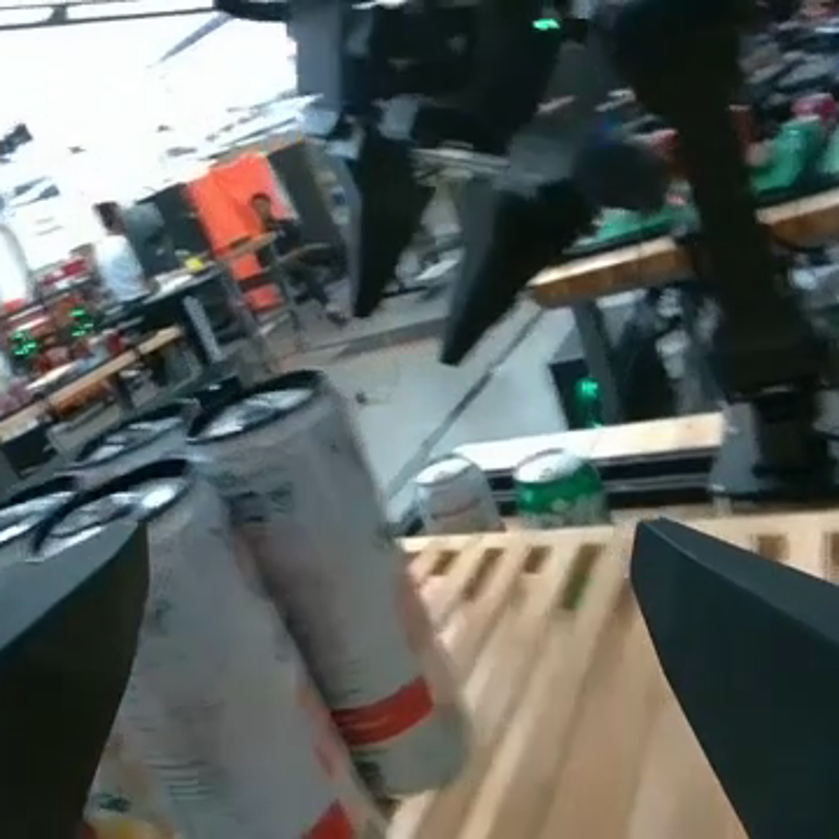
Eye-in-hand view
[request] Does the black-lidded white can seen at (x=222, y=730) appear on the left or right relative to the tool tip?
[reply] Left, no doubt.
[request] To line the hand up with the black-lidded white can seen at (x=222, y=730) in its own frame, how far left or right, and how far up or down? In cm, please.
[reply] It's 3.9 centimeters left and 9.2 centimeters down.
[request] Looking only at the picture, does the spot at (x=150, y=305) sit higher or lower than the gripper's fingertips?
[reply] In the picture, the spot at (x=150, y=305) appears higher than the gripper's fingertips.
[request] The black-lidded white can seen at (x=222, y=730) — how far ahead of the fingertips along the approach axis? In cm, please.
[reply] It's 6.7 centimeters.
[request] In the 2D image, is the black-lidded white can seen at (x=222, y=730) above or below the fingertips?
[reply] In the 2D image, the black-lidded white can seen at (x=222, y=730) is below the fingertips.
